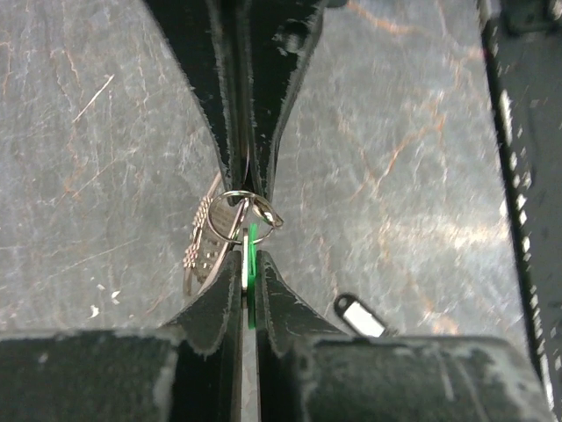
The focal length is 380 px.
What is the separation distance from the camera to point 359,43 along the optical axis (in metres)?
0.365

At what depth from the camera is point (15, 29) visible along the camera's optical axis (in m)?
0.459

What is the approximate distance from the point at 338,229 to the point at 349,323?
0.075 m

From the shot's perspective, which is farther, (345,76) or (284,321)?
(345,76)

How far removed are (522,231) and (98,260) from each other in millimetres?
361

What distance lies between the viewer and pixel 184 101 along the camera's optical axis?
0.382 metres

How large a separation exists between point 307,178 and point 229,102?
22.7cm

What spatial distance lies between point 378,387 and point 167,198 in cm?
34.6

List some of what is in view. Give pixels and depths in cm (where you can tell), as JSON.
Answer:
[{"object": "thin silver ring", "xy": [232, 215]}, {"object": "green-headed key", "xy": [252, 284], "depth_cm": 11.1}]

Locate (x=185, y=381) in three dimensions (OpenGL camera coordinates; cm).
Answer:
(-1.0, -1.7, -3.8)

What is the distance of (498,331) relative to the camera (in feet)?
0.922

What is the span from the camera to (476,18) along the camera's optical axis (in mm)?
351

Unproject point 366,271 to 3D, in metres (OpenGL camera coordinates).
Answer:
(0.067, -0.048, -0.307)

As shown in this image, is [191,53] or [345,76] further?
[345,76]

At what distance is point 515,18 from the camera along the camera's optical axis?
0.337m

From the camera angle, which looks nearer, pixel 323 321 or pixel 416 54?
pixel 323 321

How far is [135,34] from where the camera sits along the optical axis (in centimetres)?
41.9

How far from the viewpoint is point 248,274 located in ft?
0.390
